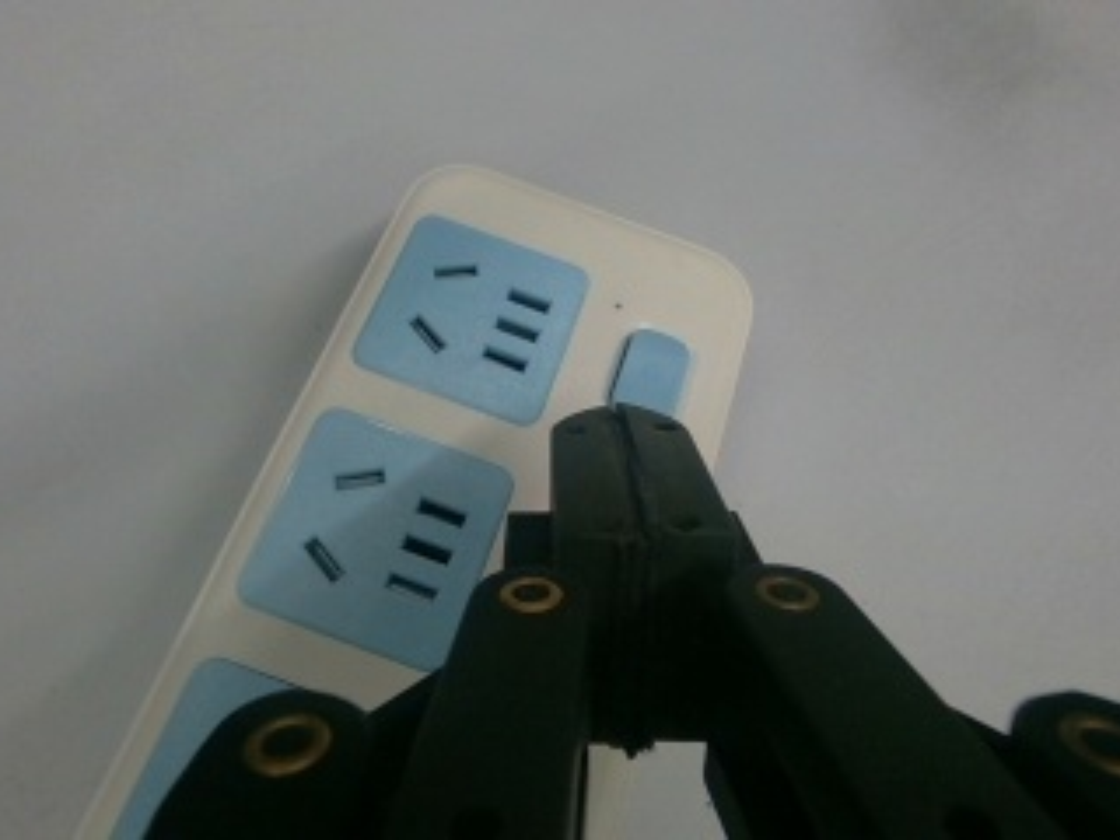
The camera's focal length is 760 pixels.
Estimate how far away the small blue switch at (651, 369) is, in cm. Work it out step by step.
True size ≈ 1.2 cm
Edge pixels: (622, 362), (686, 379)
Size in the image = √((686 - 622)² + (379 - 362)²) = 66 px
Depth = focal length × true size / size in the image = 760 × 1.2 / 66 = 13.8 cm
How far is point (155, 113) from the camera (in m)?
0.179
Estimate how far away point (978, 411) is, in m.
0.176
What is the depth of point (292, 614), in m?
0.114
